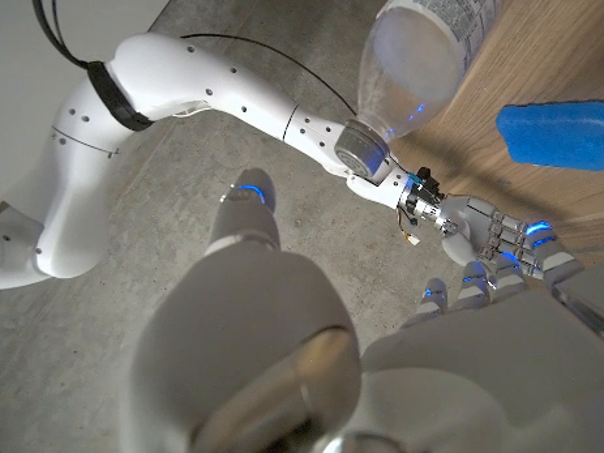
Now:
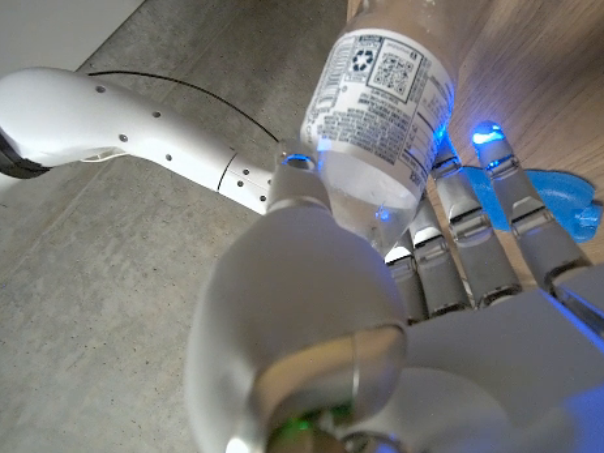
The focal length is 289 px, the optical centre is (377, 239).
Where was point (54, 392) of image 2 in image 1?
[144, 324]
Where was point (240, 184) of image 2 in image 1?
[302, 132]
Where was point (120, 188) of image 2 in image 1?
[182, 152]
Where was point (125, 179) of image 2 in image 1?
[186, 144]
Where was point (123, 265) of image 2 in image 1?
[189, 220]
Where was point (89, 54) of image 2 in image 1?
[148, 27]
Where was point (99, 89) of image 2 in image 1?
[190, 49]
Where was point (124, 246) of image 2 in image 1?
[189, 203]
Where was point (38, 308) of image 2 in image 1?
[126, 256]
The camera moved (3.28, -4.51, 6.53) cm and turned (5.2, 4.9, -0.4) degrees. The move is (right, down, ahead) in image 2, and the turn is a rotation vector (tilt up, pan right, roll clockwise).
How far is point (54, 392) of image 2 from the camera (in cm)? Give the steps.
Same point in image 1: (144, 324)
Lens distortion: small, but non-square pixels can throw off triangulation
Depth by eye ≈ 74.5 cm
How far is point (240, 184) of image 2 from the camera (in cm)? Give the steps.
Same point in image 1: (302, 132)
Lens distortion: small, but non-square pixels can throw off triangulation
Depth by eye ≈ 39.3 cm
